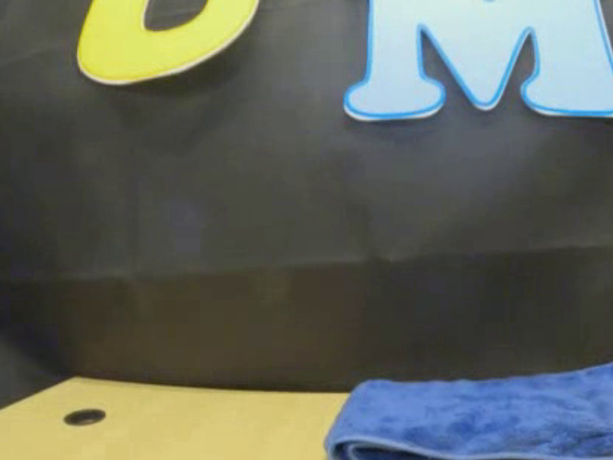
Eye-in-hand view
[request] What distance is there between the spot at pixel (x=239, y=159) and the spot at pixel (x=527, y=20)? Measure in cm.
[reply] 44.8
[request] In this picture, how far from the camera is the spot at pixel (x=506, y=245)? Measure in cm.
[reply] 57.1
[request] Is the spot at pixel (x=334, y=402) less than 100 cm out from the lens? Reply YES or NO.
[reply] YES
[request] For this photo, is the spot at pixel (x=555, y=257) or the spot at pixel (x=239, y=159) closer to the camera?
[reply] spot at pixel (x=555, y=257)
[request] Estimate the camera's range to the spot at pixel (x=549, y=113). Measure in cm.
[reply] 54.9
